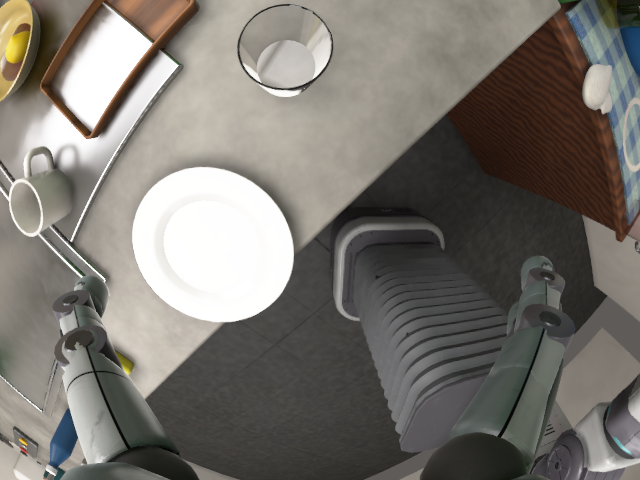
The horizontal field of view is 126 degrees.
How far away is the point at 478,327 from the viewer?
0.657 metres

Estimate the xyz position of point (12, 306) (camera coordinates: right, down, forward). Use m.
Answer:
(-0.678, 0.147, 0.367)

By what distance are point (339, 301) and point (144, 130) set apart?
104.9 cm

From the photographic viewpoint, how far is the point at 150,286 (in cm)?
37.5

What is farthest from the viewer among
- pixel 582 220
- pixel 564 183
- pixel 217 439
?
pixel 217 439

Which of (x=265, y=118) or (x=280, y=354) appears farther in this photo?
(x=280, y=354)

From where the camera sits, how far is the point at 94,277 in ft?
0.342

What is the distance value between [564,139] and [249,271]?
849 mm

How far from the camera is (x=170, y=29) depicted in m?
0.241

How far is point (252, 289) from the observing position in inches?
15.64

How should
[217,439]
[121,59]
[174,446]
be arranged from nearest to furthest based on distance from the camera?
[174,446], [121,59], [217,439]

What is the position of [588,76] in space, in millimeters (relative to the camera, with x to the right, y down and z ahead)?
(506, -308, 314)

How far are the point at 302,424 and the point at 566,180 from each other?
2.324m

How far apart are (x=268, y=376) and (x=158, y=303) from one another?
1.535m

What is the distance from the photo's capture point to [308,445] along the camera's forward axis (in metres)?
2.170

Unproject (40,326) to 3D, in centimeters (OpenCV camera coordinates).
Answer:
(-59.5, 18.4, 39.2)

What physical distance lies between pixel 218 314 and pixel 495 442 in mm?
422

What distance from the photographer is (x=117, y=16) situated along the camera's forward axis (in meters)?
0.227

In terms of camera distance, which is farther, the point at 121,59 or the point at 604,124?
the point at 604,124

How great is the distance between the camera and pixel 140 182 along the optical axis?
33.3 centimetres

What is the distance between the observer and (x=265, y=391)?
1.787 metres

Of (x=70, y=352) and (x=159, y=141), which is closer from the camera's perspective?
(x=70, y=352)

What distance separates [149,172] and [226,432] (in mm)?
2457
